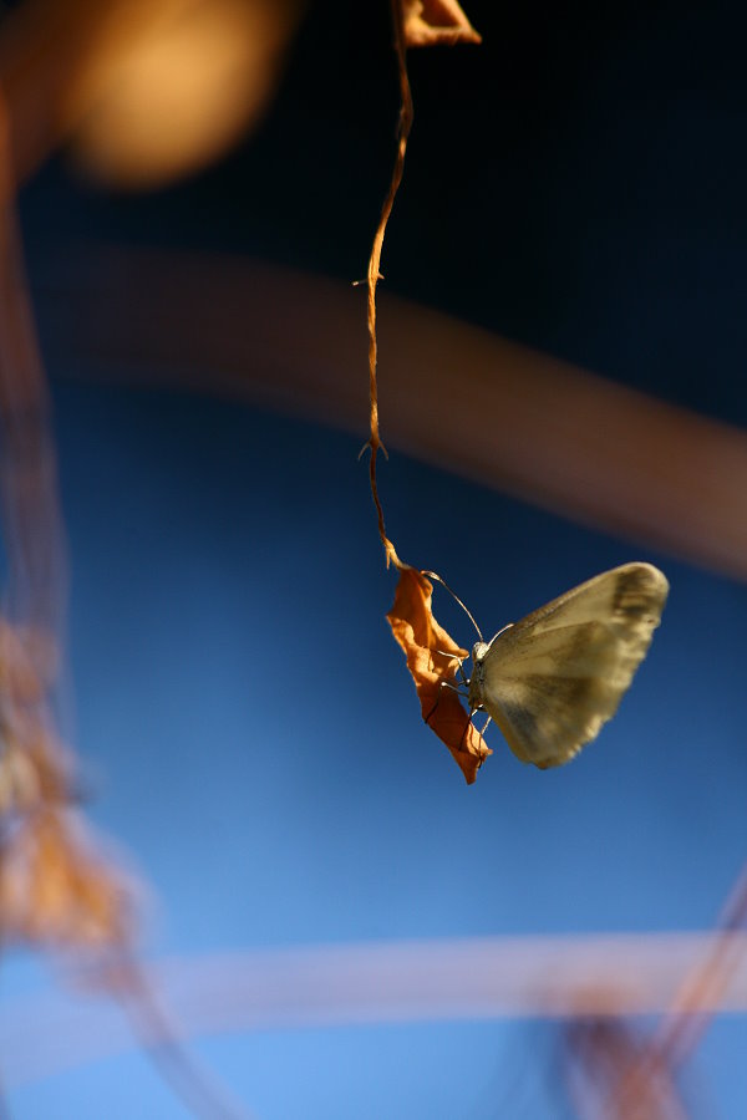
approx. length of the butterfly seen at (568, 663): 0.02 metres
approx. length of the dried plant debris seen at (433, 670): 0.02 metres
